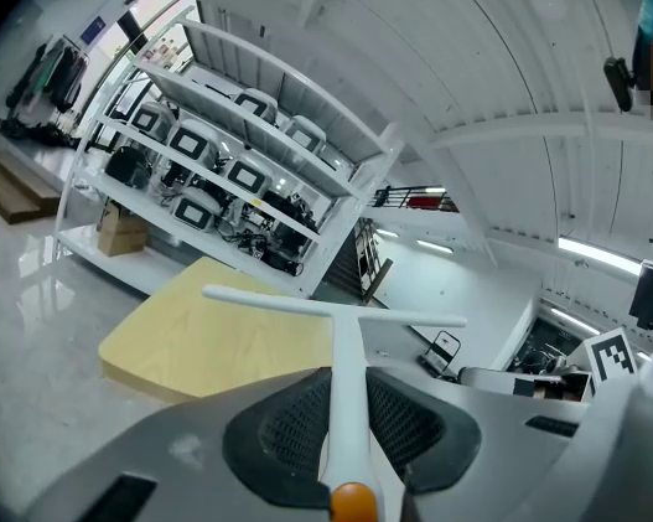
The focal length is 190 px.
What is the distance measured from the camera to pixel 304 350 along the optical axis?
17.53 inches

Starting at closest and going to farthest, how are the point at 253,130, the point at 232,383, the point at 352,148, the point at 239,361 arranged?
the point at 232,383 < the point at 239,361 < the point at 253,130 < the point at 352,148

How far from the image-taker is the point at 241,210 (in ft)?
4.496

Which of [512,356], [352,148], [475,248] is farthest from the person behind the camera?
[475,248]

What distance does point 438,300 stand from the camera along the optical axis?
11.554ft

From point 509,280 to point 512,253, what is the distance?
0.592 metres

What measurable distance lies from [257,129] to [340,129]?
0.607m

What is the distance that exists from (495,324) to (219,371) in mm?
3909

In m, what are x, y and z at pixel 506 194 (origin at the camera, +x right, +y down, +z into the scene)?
(2.139, -0.890, 1.635)

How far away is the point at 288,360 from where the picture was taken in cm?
38.0

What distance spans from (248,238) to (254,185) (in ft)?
1.305

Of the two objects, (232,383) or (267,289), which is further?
(267,289)

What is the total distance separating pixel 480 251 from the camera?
3.139 m

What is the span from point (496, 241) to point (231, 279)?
3.426 m

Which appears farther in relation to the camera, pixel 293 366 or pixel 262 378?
pixel 293 366

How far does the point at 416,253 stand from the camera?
4.464 metres

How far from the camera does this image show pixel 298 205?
134.4 cm

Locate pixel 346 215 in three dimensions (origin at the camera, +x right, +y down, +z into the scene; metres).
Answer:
(0.144, -0.344, 1.374)

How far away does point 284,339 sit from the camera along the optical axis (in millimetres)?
449

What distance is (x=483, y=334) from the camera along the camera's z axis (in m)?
2.490

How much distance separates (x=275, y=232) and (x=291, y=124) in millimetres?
803

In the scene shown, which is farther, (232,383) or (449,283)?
(449,283)

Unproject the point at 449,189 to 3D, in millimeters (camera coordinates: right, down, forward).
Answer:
(1559, -976, 2067)
